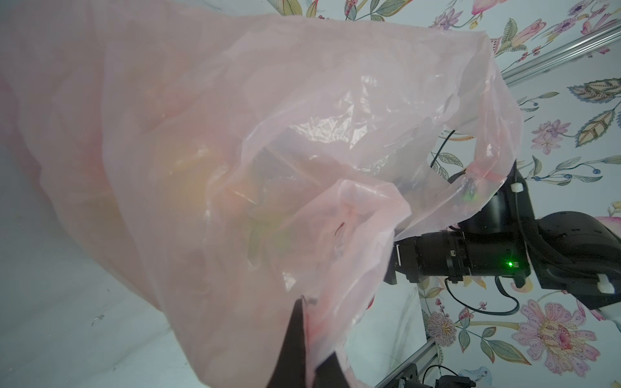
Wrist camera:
**Distance of pixel 173,352 from the lens? Answer in a sentence.**
The camera is 20.5 centimetres from pixel 173,352.

**Pixel 281,328 vs pixel 531,216: is the first one farther from the camera? (Y/N)**
N

**Judging from the image, how far is pixel 78,314 from pixel 490,212? Tell me briefly.**
About 38.9 centimetres.

**Depth check: which is nearer the camera, pixel 490,212 or pixel 87,337? Answer in a sentence.**
Pretty sure it's pixel 87,337.

**Could you check if pixel 447,314 is closer to the camera than 100 centimetres? (Y/N)**
Y

**Let me know the depth of pixel 78,314. Tell me briefly.**
Close to 16.8 centimetres.

**I'm wondering how far pixel 173,352 is from pixel 281,328. Tell me briefly.**
11.7 centimetres

